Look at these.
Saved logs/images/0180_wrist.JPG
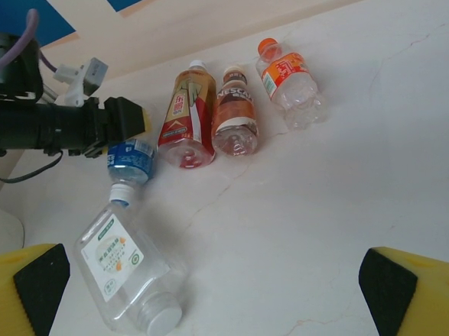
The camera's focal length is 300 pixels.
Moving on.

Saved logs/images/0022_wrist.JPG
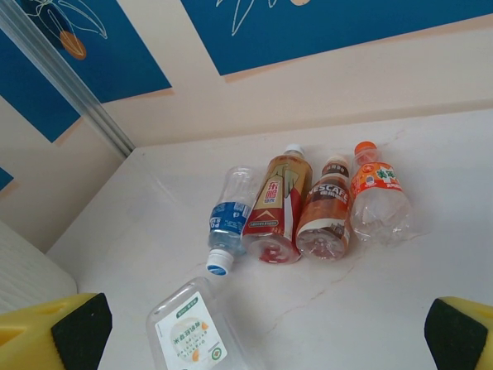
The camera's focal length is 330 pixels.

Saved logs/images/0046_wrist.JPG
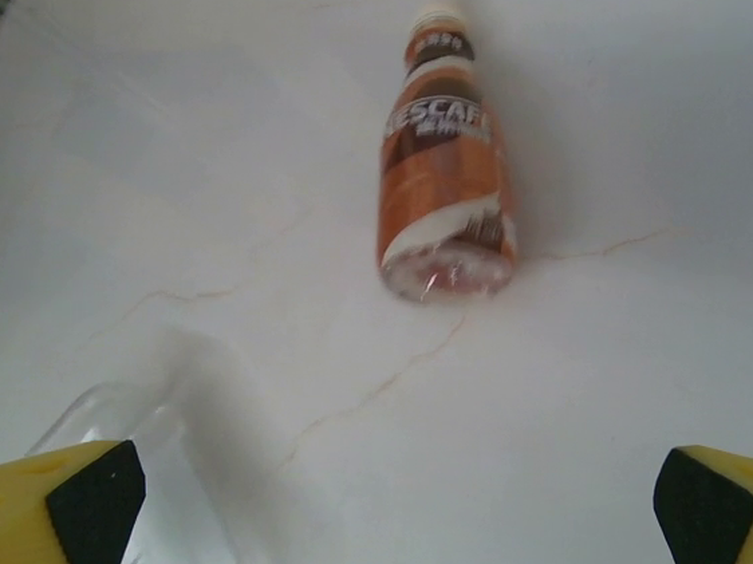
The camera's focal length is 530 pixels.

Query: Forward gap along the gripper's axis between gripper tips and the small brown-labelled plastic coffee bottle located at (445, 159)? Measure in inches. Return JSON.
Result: {"result_in": 5.7}
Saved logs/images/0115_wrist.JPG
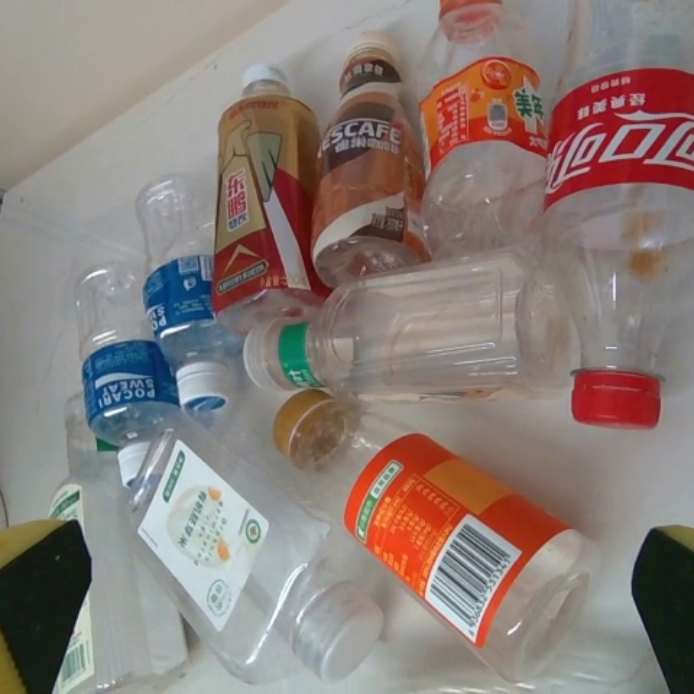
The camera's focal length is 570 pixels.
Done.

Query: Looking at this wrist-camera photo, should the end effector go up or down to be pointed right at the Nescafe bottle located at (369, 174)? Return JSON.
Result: {"result": "up"}
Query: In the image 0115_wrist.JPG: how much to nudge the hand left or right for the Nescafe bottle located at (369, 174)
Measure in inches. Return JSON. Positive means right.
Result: {"right_in": 0.2}
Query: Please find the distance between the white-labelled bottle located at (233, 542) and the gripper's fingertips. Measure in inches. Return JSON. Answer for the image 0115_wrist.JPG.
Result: {"result_in": 8.0}
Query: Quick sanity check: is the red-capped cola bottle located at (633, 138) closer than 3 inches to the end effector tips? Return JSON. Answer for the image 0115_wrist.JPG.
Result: {"result": false}
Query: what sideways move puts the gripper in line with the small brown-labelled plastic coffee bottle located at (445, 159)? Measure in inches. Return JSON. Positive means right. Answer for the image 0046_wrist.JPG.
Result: {"right_in": 0.8}
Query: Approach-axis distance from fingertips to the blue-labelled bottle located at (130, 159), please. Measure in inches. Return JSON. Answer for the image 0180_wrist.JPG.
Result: {"result_in": 11.4}
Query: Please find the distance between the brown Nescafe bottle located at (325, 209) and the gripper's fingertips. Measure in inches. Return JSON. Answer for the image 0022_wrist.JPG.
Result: {"result_in": 10.7}
